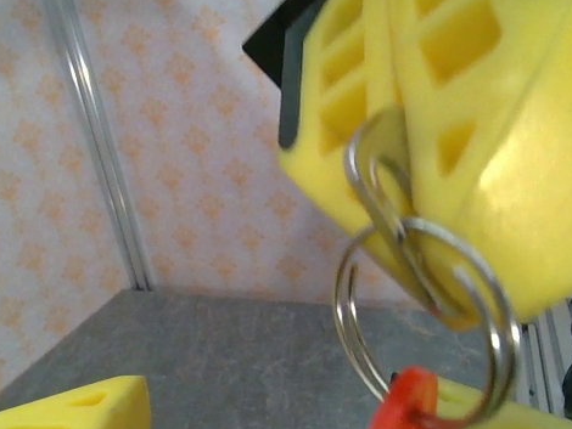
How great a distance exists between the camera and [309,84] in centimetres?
8.5

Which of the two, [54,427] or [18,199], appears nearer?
[54,427]

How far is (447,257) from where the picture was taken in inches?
2.03

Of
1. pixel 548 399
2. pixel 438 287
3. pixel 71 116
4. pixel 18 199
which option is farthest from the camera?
pixel 71 116

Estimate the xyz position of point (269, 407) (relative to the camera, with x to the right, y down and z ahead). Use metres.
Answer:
(-0.021, 0.243, 0.595)

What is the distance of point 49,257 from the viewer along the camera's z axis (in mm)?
799

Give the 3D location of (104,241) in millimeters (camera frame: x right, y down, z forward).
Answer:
(-356, 52, 917)

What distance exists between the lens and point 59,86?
32.23 inches

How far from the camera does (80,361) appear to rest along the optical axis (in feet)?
2.427

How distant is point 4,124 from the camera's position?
2.367 ft

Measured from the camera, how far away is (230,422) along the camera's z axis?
22.89 inches

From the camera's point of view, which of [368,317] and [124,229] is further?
[124,229]

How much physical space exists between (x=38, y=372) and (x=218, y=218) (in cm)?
39.1

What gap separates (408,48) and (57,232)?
859mm

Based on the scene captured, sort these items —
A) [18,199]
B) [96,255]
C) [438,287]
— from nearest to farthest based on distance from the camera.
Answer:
1. [438,287]
2. [18,199]
3. [96,255]

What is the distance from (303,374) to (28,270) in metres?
0.477

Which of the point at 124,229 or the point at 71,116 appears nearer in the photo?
the point at 71,116

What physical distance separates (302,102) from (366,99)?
0.049 ft

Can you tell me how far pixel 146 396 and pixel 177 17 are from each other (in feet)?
2.510

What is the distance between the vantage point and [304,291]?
87.6 cm

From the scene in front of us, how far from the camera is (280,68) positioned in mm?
127

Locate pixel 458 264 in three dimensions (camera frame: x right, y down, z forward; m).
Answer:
(0.018, 0.005, 0.051)

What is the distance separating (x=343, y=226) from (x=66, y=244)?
0.867 meters
